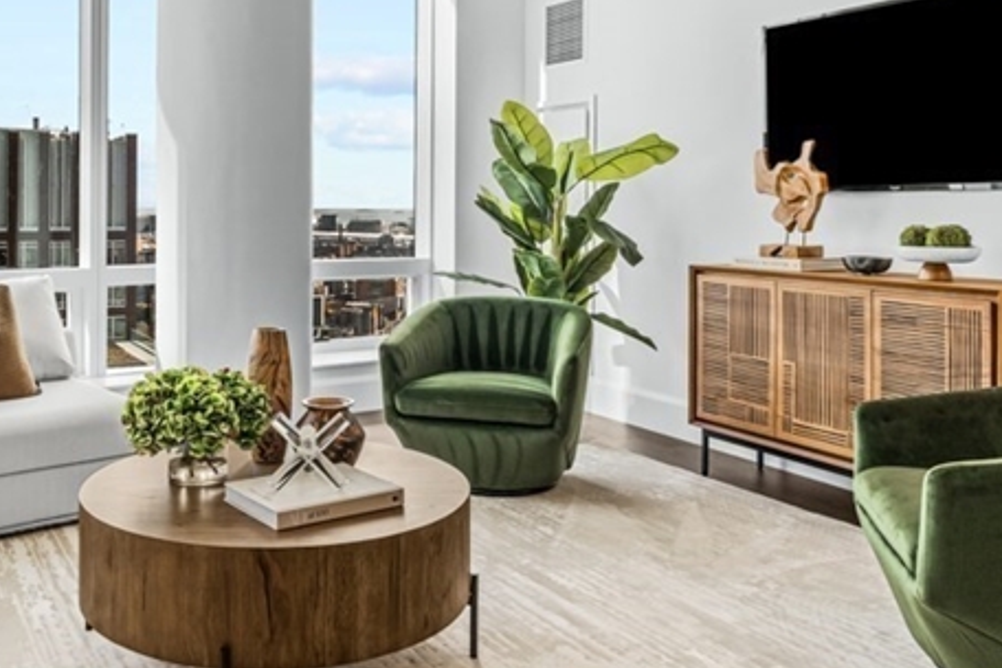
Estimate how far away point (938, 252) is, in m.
3.699
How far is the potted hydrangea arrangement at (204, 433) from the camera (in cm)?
263.9
